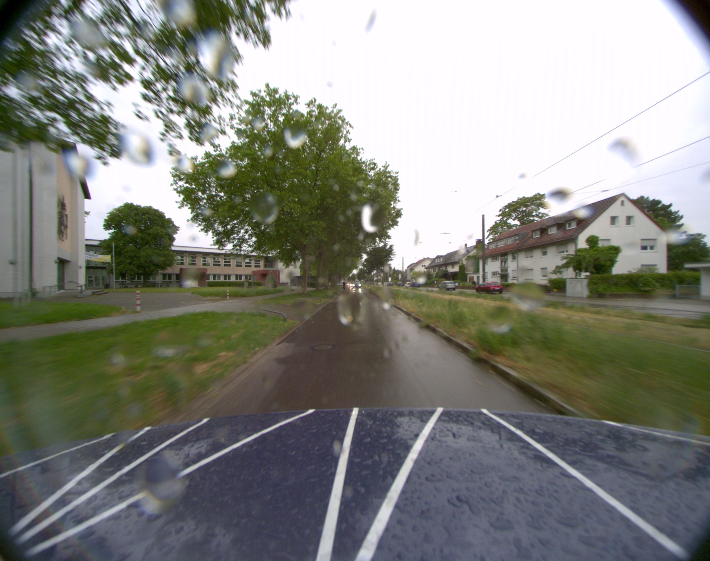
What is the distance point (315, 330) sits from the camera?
8.68 m

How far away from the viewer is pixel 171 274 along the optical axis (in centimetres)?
5623

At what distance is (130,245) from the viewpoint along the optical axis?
41562 mm

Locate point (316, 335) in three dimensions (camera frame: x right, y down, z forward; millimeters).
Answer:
(-1280, 1646, 7939)

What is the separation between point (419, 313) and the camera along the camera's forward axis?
9.63 m

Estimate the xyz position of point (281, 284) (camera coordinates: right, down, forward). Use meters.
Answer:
(-18.44, 0.31, 61.31)

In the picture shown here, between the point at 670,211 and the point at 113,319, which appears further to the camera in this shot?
the point at 670,211

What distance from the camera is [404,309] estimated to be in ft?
42.0

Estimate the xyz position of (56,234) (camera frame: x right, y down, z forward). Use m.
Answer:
(-24.78, -4.02, 20.58)

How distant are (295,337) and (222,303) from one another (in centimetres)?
1152

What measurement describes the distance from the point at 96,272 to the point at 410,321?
63.3m

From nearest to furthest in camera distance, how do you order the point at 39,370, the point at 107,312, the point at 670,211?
the point at 39,370, the point at 107,312, the point at 670,211

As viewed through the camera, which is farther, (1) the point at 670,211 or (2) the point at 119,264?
(1) the point at 670,211

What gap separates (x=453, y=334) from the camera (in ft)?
22.2

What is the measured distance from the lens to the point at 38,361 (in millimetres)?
4327

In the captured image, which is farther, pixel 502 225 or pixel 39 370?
pixel 502 225

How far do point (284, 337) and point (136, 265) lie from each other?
1934 inches

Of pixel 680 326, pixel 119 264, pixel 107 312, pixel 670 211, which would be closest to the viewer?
pixel 680 326

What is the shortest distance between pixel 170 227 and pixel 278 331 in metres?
50.6

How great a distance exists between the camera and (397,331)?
8136 millimetres

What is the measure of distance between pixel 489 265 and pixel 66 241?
57.8 metres

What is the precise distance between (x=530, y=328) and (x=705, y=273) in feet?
80.5

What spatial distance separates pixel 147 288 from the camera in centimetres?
4196
